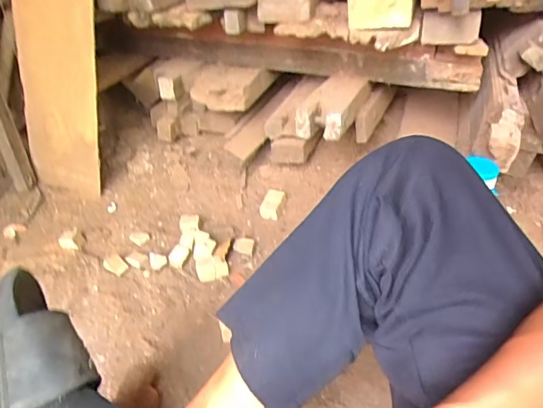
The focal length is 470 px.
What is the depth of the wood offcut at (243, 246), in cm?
95.9
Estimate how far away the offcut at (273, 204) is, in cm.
105.9
